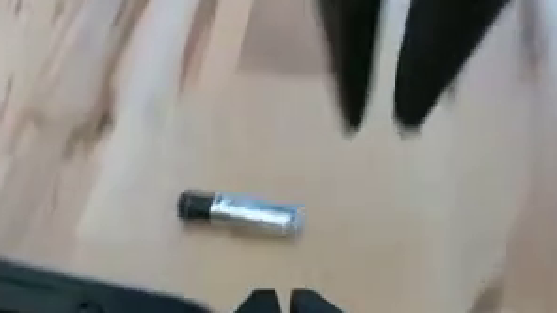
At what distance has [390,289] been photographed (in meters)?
0.20

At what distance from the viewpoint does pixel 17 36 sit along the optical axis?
294 millimetres

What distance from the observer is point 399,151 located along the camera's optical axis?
24.6 centimetres

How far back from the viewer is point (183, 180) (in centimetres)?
23.4

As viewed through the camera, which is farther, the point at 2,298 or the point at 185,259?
the point at 185,259

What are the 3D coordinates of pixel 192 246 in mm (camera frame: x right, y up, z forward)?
(-31, -32, 213)

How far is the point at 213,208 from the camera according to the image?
0.22 metres

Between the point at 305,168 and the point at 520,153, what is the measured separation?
8.3cm

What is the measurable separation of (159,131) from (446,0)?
12.8 centimetres

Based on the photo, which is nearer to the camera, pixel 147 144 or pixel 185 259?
pixel 185 259

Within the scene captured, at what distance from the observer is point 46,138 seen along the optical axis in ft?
0.81

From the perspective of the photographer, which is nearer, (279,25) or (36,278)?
(36,278)

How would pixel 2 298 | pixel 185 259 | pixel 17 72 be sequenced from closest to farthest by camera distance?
pixel 2 298 → pixel 185 259 → pixel 17 72

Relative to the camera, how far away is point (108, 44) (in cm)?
29.0

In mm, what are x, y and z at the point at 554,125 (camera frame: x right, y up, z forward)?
(110, 12, 258)

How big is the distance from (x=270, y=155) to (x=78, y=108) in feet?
0.29

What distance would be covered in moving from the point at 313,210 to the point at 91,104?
10.9cm

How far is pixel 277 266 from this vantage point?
8.21 inches

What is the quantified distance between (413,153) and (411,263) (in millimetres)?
51

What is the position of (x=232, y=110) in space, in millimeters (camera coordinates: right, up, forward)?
(-20, 19, 260)

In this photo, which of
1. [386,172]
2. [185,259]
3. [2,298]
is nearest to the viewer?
[2,298]

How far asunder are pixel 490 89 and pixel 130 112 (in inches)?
6.02

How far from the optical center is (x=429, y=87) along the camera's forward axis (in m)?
0.18
